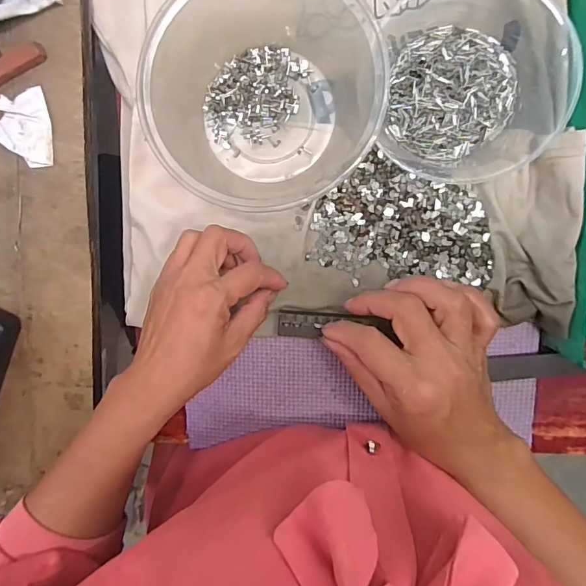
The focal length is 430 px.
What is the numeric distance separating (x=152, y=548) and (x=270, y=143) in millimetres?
268

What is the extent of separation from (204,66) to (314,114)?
0.292 ft

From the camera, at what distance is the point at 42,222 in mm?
295

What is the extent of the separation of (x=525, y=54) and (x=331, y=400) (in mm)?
283

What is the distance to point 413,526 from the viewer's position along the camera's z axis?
25.5cm

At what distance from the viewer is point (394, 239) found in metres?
0.319

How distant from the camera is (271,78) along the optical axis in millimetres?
303

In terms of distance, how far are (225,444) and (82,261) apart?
189 mm

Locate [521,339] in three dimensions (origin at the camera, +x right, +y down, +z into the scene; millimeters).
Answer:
(167, 31, 349)

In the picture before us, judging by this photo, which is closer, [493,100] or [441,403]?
[441,403]

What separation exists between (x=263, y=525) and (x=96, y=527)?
0.468ft

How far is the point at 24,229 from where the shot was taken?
0.974 feet

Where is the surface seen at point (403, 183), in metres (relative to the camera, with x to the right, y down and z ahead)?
(0.077, -0.080, 0.311)

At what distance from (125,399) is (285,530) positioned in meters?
0.125

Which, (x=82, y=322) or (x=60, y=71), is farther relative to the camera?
(x=82, y=322)

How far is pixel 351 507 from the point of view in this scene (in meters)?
0.224

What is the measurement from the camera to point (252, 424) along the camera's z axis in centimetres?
36.7

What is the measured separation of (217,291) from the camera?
0.271m

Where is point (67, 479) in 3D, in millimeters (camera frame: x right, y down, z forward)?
(-149, 121, 279)

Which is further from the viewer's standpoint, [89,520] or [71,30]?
[89,520]

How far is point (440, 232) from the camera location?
31.5cm
